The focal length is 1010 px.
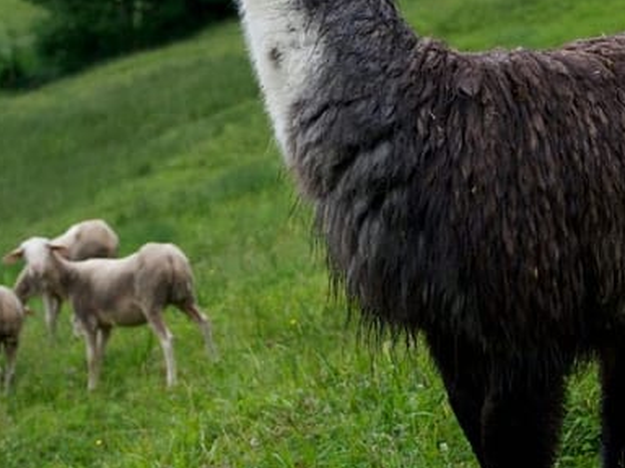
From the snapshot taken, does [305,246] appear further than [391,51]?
Yes

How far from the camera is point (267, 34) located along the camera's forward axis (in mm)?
3597

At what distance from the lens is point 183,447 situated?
5.92 meters

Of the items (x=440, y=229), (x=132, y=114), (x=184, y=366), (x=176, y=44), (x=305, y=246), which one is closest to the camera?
(x=440, y=229)

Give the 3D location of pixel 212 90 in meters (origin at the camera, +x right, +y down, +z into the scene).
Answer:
(-2.36, -3.46, 24.54)

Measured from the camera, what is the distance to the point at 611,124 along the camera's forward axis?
133 inches

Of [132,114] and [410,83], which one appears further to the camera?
[132,114]

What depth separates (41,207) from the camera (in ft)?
61.7

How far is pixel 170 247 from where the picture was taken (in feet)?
29.7

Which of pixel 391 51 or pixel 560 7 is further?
pixel 560 7

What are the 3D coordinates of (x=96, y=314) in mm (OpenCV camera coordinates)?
(-1828, 678, 9070)

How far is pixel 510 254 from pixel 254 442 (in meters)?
2.74

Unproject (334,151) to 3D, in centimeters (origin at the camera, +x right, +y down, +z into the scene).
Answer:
(8, -28, 346)

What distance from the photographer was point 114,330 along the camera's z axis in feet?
37.4

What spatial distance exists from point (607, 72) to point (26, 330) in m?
9.94

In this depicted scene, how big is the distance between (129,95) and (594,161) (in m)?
24.9

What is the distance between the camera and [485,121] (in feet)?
11.1

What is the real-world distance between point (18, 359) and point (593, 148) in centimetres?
857

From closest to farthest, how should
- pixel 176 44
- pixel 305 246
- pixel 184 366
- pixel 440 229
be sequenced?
1. pixel 440 229
2. pixel 184 366
3. pixel 305 246
4. pixel 176 44

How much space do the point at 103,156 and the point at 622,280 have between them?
18937 millimetres

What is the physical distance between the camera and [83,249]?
11962 mm

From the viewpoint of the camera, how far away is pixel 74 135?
80.0ft

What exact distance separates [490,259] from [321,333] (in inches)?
157
